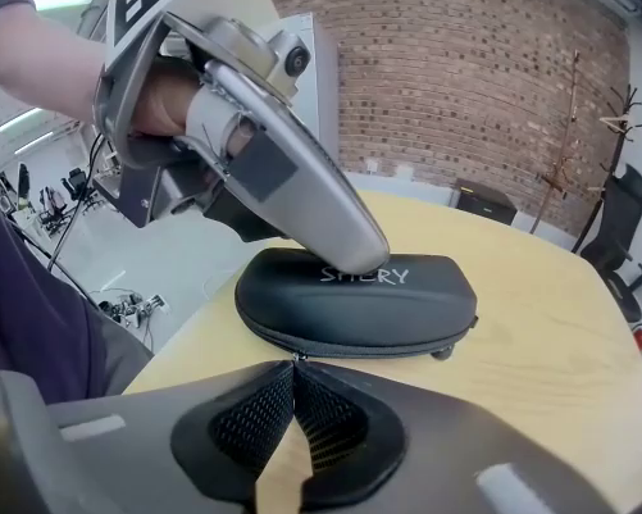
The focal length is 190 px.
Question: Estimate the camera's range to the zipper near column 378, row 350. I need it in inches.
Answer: ~3.6 inches

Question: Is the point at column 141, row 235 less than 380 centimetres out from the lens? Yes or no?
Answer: yes

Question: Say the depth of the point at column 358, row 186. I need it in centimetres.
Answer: ~180.6 centimetres

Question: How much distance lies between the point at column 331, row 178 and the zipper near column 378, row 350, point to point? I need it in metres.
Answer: ~0.091 metres

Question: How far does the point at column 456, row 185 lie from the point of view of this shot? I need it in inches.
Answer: ~52.3 inches

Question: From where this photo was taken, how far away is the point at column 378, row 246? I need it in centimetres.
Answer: ~10.5 centimetres

